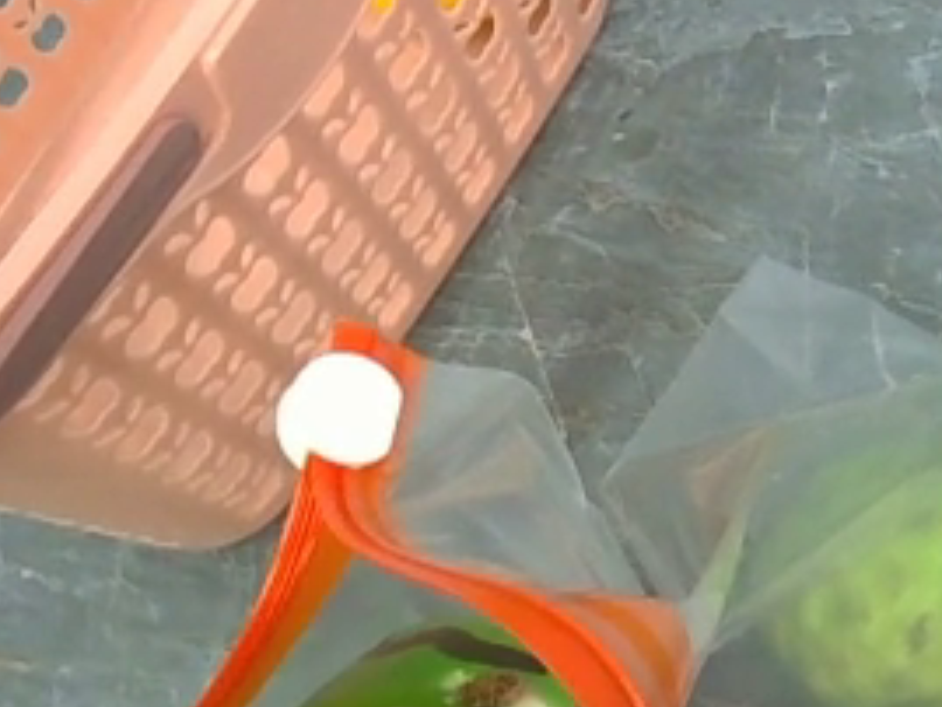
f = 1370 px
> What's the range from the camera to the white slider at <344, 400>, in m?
I'd estimate 0.182 meters.
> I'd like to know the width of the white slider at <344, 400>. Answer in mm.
16 millimeters
